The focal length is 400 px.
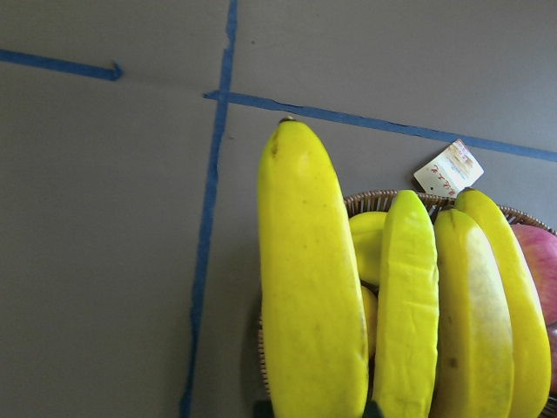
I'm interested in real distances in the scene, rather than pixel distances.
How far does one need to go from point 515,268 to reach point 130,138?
31.4 cm

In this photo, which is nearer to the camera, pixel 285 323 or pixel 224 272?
pixel 285 323

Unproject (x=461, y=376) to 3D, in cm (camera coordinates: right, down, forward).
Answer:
(11.5, 10.6, 25.3)

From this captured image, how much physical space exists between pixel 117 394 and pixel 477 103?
0.429 m

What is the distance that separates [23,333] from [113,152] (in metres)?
0.154

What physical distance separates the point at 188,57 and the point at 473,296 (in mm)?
300

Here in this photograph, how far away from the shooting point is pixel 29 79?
0.328 m

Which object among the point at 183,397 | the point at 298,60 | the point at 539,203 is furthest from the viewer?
the point at 539,203

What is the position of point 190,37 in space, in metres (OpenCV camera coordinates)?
(-0.081, -0.153, 0.363)

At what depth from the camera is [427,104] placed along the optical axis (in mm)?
406

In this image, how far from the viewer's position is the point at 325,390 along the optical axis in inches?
4.95

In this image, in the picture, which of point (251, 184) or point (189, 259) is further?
point (251, 184)

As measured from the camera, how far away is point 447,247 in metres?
0.275

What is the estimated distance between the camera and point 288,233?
0.145 meters

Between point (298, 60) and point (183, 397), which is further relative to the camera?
point (298, 60)

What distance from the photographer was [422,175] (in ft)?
1.257

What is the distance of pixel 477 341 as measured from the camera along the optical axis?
254 millimetres

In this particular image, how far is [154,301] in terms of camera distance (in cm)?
32.2

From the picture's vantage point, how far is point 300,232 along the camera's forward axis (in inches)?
5.69

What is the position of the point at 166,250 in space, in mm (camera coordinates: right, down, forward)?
(-93, 35, 330)

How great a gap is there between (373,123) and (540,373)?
0.794ft

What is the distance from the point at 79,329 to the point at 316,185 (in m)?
0.250

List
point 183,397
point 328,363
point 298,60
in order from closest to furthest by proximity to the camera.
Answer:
point 328,363 < point 183,397 < point 298,60
